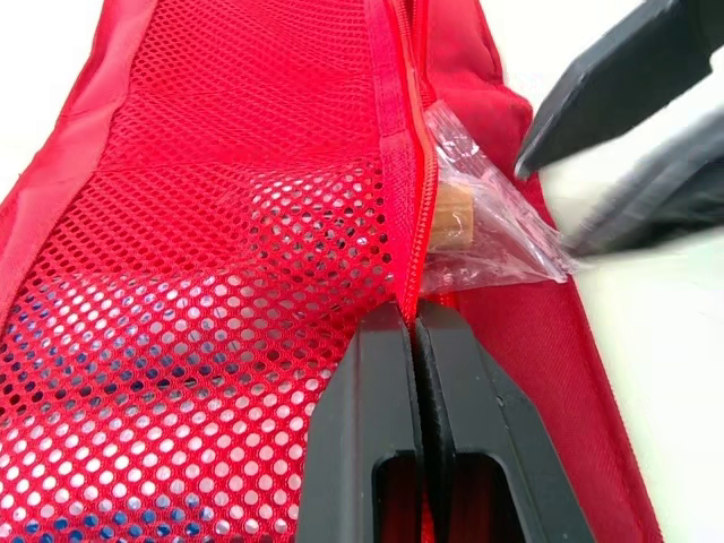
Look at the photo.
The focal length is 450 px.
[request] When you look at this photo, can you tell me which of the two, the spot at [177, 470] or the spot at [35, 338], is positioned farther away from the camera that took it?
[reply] spot at [35, 338]
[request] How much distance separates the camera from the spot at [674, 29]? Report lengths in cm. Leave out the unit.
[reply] 10.8
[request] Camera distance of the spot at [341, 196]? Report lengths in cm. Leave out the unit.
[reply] 12.4
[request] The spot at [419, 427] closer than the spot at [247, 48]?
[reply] Yes.
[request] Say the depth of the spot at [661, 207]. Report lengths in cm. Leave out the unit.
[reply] 9.1
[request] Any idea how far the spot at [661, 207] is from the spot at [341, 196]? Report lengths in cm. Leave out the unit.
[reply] 7.6
